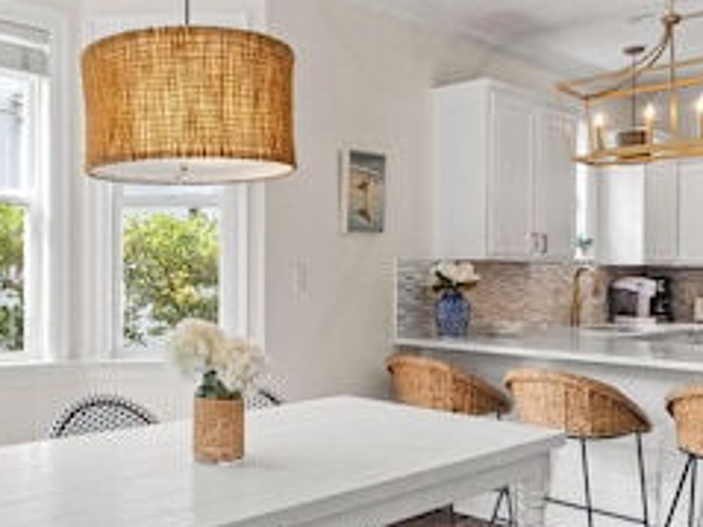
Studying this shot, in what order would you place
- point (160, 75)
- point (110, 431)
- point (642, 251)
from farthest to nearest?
point (642, 251)
point (110, 431)
point (160, 75)

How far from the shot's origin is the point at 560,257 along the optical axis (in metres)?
5.37

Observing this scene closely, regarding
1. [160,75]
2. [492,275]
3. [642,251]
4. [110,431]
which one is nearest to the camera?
[160,75]

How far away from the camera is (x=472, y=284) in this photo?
4.56 metres

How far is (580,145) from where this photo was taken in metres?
6.26

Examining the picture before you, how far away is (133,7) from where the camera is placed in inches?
141

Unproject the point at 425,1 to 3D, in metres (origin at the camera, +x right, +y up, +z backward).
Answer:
(0.34, 1.38, -4.52)

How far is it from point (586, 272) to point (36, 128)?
173 inches

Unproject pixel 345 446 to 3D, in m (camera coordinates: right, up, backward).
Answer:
(-0.03, -0.51, -2.30)

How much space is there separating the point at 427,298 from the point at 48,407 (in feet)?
7.29

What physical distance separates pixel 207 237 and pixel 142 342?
58 centimetres

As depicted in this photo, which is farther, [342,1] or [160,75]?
[342,1]

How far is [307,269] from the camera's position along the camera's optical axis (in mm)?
3942

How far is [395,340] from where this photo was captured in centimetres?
447

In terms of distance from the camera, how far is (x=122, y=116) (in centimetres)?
176

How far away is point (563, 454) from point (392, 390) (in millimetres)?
874

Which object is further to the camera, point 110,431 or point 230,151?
point 110,431

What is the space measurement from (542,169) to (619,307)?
2118 mm

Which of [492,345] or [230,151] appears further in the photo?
[492,345]

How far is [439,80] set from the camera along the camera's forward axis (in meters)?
4.84

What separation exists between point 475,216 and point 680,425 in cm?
174

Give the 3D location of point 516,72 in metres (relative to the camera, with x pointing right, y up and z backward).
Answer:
(0.98, 1.21, -5.54)

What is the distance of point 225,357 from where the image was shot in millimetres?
1981
